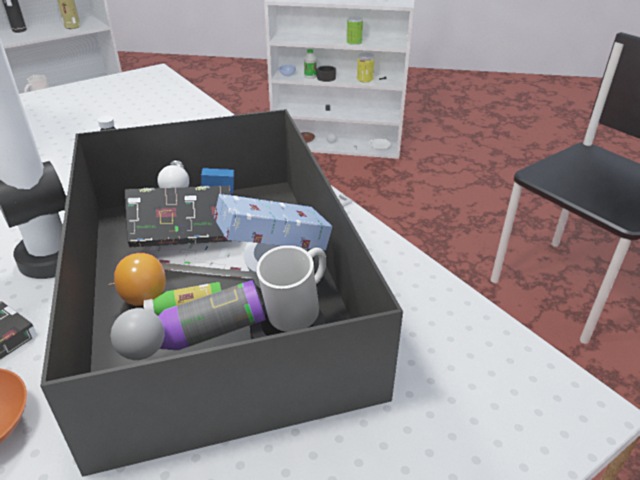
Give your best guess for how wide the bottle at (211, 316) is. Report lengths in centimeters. 5.6cm
